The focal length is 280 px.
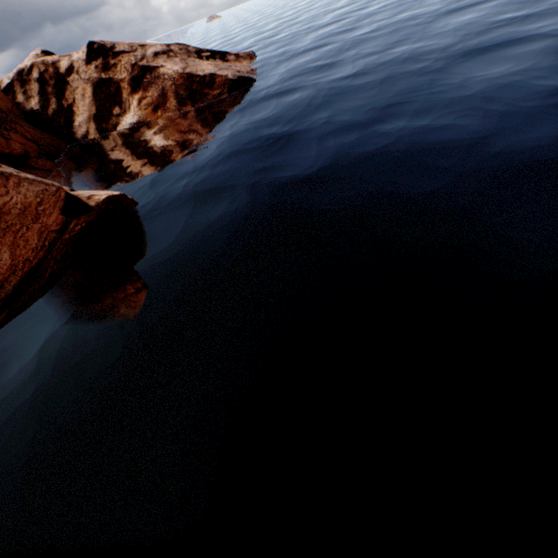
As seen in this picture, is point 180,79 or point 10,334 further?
point 180,79

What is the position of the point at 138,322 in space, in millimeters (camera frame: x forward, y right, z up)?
(12695, -6407, -1964)

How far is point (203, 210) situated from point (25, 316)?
11514 mm

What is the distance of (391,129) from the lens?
18.8 meters

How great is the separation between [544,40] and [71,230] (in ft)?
122

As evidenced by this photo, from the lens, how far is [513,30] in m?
25.6

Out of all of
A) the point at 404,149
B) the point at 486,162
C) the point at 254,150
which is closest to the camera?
the point at 486,162

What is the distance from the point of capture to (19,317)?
50.8ft

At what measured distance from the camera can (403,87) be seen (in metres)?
23.3

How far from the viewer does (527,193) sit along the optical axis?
11797 mm

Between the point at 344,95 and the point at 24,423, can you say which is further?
the point at 344,95

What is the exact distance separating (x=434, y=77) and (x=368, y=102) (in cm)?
583

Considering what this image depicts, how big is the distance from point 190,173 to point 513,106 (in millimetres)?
22149

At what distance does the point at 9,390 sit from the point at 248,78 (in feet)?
138

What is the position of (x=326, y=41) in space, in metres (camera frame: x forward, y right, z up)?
(44.91, 7.65, 38.24)

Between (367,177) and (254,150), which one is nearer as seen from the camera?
(367,177)

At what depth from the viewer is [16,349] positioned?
1371cm

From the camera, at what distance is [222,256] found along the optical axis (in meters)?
14.4

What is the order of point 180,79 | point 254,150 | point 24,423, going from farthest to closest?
point 180,79 > point 254,150 > point 24,423

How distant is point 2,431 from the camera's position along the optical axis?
419 inches

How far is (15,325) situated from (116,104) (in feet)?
125

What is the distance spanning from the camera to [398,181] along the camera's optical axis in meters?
14.7

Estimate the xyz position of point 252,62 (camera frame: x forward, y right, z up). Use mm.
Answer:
(49438, -4712, 38391)
